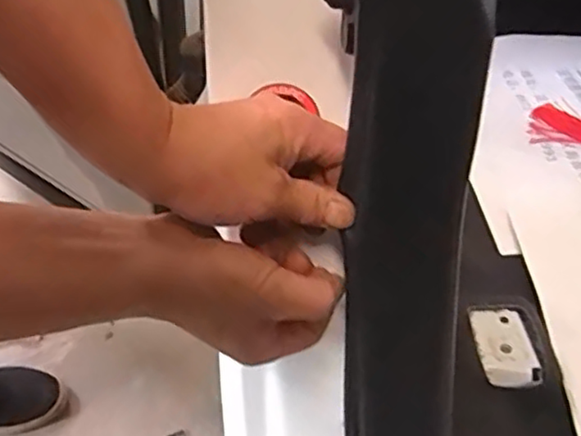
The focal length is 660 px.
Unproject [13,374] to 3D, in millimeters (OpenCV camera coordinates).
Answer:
(-431, 245, 1040)

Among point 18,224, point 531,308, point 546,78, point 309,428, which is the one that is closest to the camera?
point 18,224

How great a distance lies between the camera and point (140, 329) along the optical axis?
1131 mm

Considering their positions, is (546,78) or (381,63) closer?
(381,63)

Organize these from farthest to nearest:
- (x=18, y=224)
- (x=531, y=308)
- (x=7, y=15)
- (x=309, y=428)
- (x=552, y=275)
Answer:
1. (x=552, y=275)
2. (x=531, y=308)
3. (x=309, y=428)
4. (x=18, y=224)
5. (x=7, y=15)

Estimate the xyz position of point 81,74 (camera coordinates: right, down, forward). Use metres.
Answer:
(-0.096, -0.066, 0.308)

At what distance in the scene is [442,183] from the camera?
0.339 metres

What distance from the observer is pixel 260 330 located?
14.63 inches

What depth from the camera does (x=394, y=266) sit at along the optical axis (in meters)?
0.374

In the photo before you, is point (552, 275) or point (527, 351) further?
point (552, 275)

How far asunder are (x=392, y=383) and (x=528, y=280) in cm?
30.8

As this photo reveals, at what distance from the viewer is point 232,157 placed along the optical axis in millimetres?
331

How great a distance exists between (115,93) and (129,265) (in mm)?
85

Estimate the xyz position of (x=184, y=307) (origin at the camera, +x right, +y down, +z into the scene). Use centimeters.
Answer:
(-5.6, 4.7, 34.9)

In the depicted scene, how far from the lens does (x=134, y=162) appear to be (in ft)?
1.078

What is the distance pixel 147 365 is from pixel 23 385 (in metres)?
0.189

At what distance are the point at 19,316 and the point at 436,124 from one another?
22.1 centimetres

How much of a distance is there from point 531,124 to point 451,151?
58.1 centimetres

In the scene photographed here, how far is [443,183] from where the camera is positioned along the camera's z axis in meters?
0.339

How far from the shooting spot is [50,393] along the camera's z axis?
1037mm

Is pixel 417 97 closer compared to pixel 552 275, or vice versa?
pixel 417 97

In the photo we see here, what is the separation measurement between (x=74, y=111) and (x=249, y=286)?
12.3 centimetres

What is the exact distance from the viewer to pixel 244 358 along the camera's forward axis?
0.383 metres
